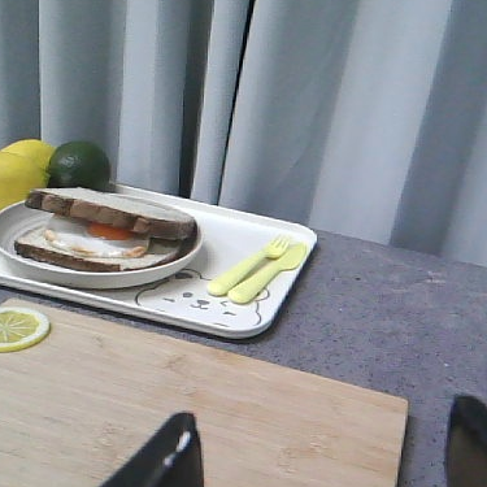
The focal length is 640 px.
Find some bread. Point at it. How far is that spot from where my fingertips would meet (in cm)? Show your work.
Where the fingertips would meet: at (333, 452), depth ≈ 11.7 cm
Bread: at (85, 204), depth ≈ 60.0 cm
Ahead = object depth - fingertip depth = 60.0 - 11.7 = 48.3 cm
Right of the fingertips ≈ -22.0 cm
Down from the fingertips ≈ -10.0 cm
Straight-line distance = √(ahead² + right² + down²) = √(48.3² + (-22.0)² + (-10.0)²) = 54.0 cm
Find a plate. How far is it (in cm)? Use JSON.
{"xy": [16, 220], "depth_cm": 64.3}
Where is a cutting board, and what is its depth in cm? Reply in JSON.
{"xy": [16, 434], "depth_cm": 38.3}
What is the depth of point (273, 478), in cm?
38.2
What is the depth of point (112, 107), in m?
0.844
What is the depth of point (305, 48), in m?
0.748
